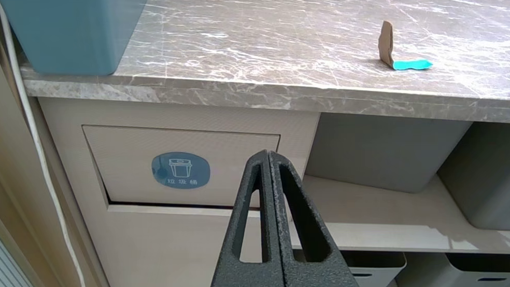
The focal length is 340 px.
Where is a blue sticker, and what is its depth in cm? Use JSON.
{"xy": [180, 168], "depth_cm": 59.3}
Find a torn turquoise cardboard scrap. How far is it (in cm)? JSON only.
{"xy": [385, 44], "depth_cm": 46.7}
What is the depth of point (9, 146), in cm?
47.2
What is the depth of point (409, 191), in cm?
89.3
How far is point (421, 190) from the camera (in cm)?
90.8
